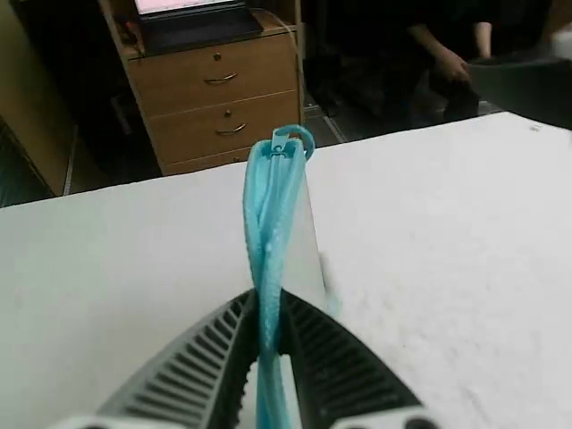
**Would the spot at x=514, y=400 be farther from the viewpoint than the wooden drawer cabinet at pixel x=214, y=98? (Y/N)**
N

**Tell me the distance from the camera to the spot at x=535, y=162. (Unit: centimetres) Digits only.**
48.8

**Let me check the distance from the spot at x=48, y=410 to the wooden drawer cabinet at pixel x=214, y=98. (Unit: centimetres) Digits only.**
103.2

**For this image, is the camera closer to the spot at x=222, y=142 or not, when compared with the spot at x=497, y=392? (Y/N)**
N

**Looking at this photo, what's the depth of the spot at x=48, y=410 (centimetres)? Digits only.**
33.0

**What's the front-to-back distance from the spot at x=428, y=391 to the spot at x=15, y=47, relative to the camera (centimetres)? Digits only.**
84.8

